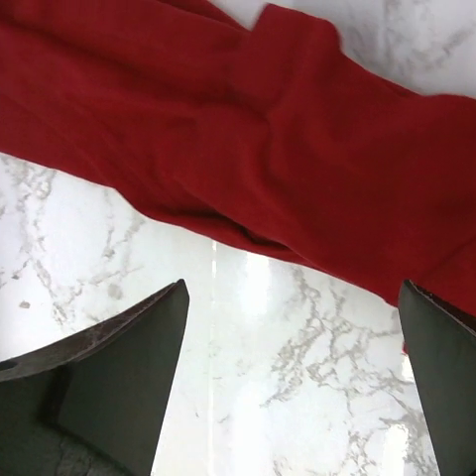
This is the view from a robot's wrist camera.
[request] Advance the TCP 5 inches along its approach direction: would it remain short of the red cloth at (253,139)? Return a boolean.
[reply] false
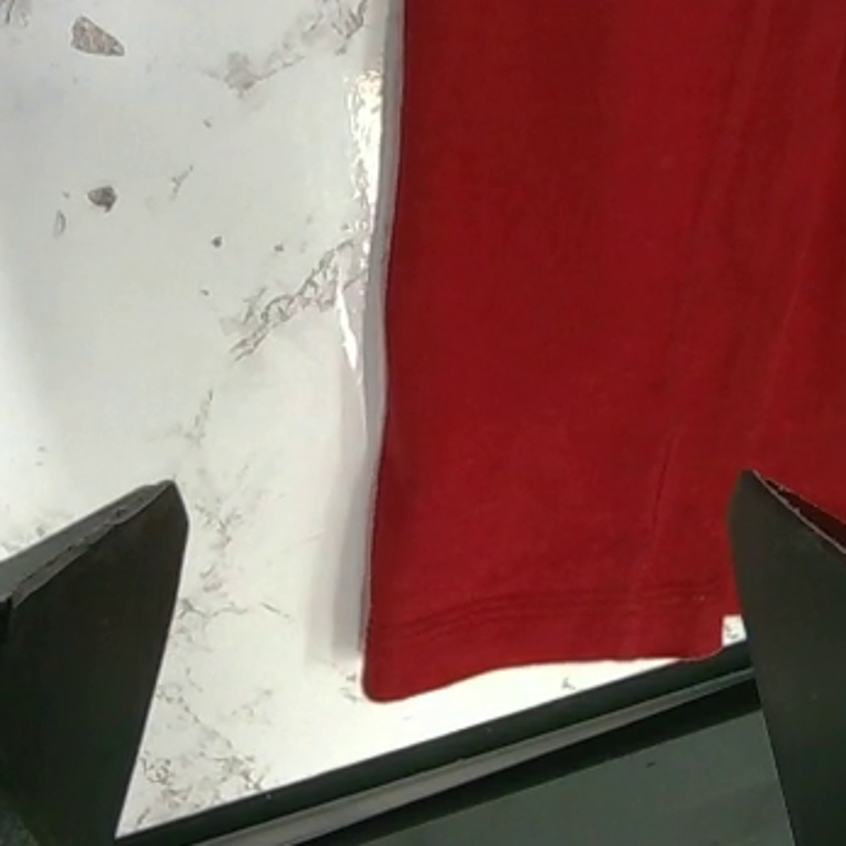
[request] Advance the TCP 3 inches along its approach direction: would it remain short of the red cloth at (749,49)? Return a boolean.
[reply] true
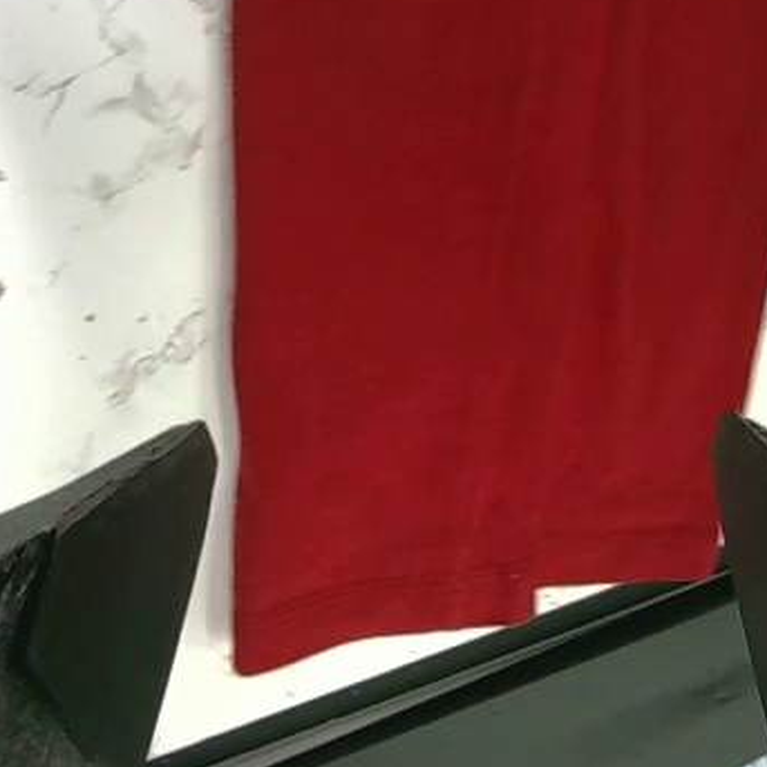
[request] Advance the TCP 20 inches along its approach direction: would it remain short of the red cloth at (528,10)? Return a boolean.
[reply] false
